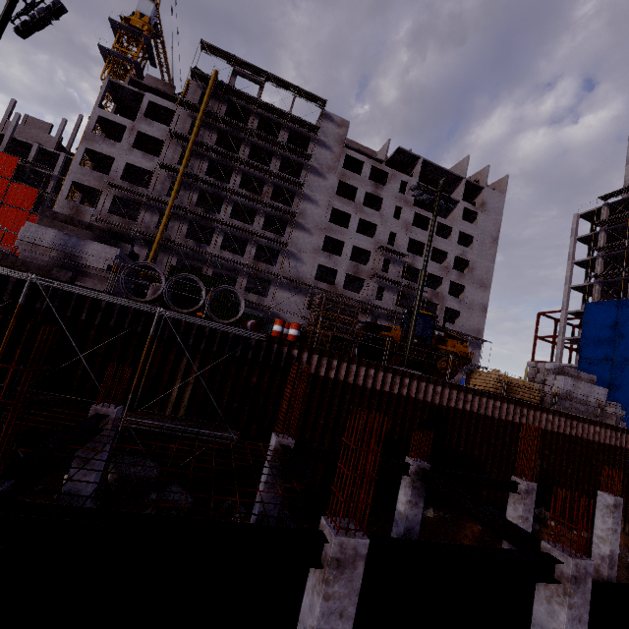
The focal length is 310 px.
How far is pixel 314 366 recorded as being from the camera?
47.9 ft

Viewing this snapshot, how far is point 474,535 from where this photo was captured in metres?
13.9

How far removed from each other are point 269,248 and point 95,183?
19791 mm

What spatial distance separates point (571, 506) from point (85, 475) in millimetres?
24525

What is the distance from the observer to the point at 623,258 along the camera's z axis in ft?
144

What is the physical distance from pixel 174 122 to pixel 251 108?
9480 mm

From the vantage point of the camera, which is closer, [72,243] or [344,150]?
[72,243]

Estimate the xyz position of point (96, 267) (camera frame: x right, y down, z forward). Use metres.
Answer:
(-10.60, -2.27, 15.32)

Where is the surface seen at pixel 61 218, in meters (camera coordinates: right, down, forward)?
(-12.50, -4.73, 15.53)

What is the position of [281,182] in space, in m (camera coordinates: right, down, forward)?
(-4.15, -16.65, 39.62)

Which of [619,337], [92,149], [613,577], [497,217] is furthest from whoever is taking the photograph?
[497,217]

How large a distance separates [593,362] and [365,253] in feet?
106

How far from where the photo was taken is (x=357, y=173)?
47.3 m

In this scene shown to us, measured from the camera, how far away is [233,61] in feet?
123

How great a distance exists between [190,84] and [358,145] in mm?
26927

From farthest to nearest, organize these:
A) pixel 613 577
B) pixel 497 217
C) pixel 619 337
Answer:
pixel 497 217, pixel 619 337, pixel 613 577

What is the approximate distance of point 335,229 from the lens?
41562mm

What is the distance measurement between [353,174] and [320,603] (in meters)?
45.2

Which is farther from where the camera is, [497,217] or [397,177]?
[497,217]

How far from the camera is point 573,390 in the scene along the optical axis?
20203 mm

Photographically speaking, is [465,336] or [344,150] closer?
[344,150]

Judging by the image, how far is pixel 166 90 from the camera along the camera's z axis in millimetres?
44375

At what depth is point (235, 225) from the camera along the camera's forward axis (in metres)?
36.0
